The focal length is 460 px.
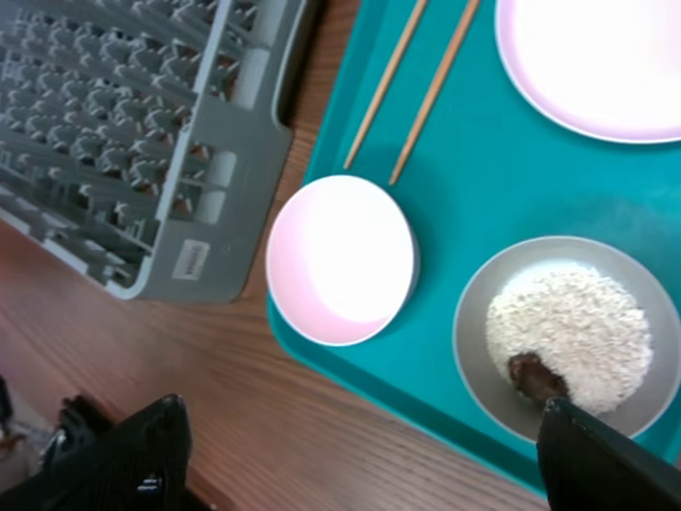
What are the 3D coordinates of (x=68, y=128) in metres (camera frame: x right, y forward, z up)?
(-0.314, 0.544, 0.147)

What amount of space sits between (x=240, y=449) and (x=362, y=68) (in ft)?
1.152

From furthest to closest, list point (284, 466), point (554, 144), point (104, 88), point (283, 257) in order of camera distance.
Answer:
point (104, 88)
point (284, 466)
point (283, 257)
point (554, 144)

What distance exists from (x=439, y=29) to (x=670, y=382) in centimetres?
28.0

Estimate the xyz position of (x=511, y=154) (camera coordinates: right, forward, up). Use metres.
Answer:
(0.119, 0.313, 0.070)

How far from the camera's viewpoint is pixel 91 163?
0.532 m

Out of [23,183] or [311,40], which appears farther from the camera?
[23,183]

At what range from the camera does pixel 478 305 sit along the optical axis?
295 mm

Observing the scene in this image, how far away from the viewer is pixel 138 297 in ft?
1.162

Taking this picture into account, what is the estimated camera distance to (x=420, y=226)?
0.345m

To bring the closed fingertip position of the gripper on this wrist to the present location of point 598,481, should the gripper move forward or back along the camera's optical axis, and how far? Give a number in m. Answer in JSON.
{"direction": "back", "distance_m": 0.024}

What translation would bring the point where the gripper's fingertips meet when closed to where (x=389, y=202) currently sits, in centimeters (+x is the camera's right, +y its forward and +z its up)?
(2.9, 21.6, 7.0)

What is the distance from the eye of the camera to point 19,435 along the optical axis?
2.072 meters

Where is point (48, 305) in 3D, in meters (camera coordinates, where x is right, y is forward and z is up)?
(-0.360, 0.583, -0.062)

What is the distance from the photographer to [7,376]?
62.1 cm

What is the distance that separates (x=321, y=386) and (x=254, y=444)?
0.092 m

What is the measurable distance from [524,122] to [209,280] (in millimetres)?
280

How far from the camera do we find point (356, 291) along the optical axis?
0.359 metres

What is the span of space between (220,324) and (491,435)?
0.855ft

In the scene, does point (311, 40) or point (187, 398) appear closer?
point (311, 40)

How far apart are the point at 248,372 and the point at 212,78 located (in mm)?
251

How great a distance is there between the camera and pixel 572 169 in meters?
0.293

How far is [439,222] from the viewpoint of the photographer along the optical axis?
1.107 ft

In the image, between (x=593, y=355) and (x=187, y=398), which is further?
(x=187, y=398)

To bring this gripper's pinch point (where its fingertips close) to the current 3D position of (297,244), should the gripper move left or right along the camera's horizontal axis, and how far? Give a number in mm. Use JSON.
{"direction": "left", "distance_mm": 38}

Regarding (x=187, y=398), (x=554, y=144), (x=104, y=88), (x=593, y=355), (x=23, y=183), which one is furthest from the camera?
(x=23, y=183)

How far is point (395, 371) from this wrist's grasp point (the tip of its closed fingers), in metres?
0.263
